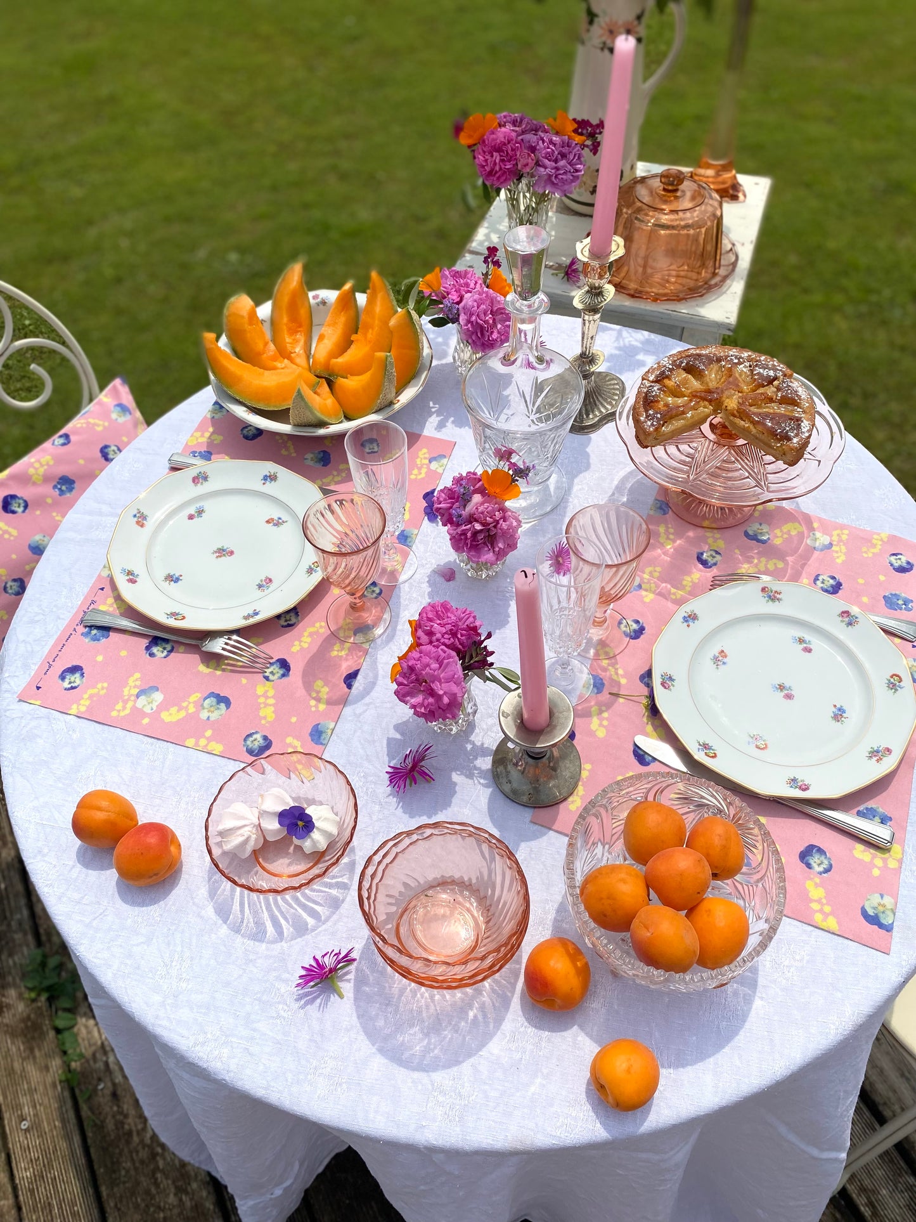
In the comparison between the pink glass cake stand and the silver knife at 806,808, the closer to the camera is the silver knife.
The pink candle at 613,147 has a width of 0.02 metres.
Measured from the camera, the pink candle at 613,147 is 1.21 metres away.
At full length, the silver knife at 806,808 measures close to 0.24 metres.
